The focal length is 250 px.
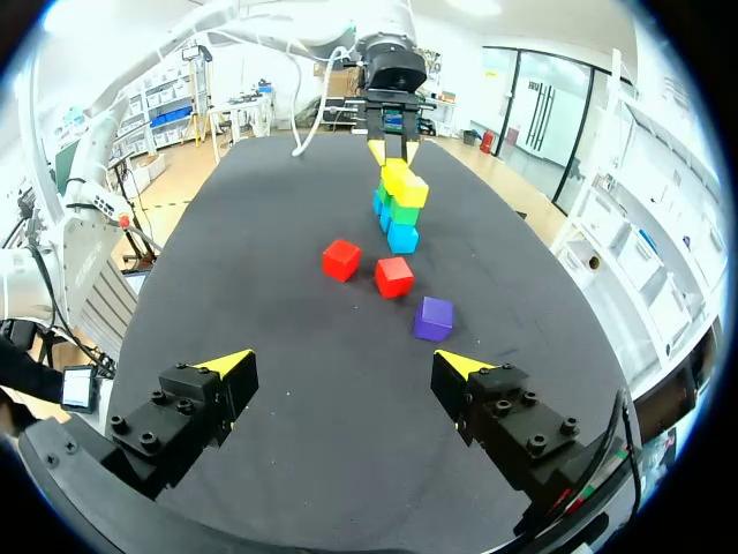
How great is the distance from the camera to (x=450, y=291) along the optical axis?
10.56 inches

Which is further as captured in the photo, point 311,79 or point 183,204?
point 311,79

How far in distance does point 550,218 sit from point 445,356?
126.76 inches

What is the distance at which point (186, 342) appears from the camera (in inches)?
7.58

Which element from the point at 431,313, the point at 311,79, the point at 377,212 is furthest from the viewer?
the point at 311,79

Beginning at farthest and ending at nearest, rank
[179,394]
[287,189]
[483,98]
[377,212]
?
[483,98]
[287,189]
[377,212]
[179,394]

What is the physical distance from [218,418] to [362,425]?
133 millimetres

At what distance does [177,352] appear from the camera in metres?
0.182

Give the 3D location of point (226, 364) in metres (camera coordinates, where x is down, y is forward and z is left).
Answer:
(0.038, 0.083, 0.051)

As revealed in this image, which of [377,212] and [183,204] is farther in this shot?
[183,204]

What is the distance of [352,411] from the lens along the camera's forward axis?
0.557ft

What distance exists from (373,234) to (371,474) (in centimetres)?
28.3

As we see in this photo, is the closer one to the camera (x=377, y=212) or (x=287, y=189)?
(x=377, y=212)

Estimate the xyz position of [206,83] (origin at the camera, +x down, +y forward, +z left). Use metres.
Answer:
(-3.231, 2.720, 2.554)

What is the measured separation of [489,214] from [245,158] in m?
0.578

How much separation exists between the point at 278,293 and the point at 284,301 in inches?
0.51

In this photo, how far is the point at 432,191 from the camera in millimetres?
456

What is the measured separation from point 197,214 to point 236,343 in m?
0.269

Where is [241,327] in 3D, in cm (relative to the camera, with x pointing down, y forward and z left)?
(5.6, 21.5, 10.9)

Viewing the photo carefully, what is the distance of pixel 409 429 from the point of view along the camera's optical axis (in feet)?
0.522

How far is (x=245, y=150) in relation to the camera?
1.899 ft

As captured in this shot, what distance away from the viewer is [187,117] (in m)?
2.887

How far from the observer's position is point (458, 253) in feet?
1.049
